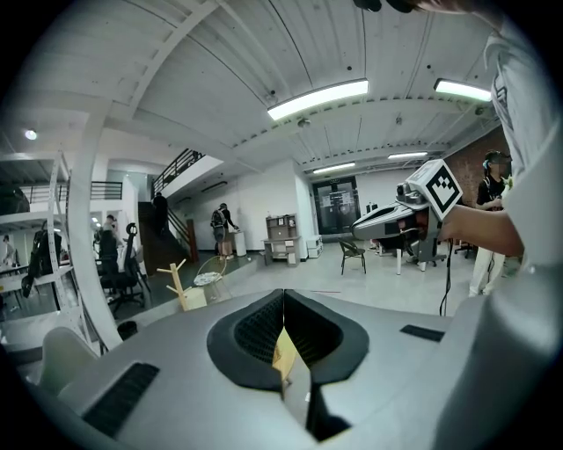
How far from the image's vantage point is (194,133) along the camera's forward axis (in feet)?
5.75

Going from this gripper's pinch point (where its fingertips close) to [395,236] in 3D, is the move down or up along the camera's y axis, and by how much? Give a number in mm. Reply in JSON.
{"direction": "up", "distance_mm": 30}

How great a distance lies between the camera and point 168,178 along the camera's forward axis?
13.920 feet

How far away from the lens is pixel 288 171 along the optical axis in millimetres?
3420

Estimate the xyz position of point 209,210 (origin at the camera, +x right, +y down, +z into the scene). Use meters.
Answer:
(-2.630, -0.521, 4.510)

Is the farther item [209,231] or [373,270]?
[209,231]

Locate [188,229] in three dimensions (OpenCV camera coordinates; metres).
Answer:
(-2.692, 0.149, 3.397)

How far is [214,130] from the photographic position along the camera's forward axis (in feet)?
6.14

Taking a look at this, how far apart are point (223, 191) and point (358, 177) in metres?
5.03

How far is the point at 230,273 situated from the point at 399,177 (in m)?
6.40

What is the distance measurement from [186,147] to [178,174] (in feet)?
10.00

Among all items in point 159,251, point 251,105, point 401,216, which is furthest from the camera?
point 159,251

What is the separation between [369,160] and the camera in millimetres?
3713

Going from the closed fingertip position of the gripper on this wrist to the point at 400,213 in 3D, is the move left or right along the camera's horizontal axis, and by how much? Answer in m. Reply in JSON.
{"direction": "right", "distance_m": 0.187}

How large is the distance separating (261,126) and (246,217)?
8.446 ft

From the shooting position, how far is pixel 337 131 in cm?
231.9

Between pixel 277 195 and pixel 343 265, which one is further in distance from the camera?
pixel 277 195

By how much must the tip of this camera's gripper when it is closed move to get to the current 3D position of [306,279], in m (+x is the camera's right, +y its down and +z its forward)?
(0.468, 0.995, 2.322)

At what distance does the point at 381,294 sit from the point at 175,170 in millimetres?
6447

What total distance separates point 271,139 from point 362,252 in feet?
8.65

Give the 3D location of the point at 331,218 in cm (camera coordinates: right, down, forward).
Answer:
(203.2, -26.0, 528.3)

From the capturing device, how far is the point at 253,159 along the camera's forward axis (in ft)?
10.51

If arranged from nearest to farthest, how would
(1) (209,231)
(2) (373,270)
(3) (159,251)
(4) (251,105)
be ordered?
(4) (251,105), (2) (373,270), (3) (159,251), (1) (209,231)

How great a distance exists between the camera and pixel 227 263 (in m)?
3.14

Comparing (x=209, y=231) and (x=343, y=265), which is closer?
(x=343, y=265)

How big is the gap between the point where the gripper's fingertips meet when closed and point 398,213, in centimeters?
21.1

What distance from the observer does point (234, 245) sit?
424.3 centimetres
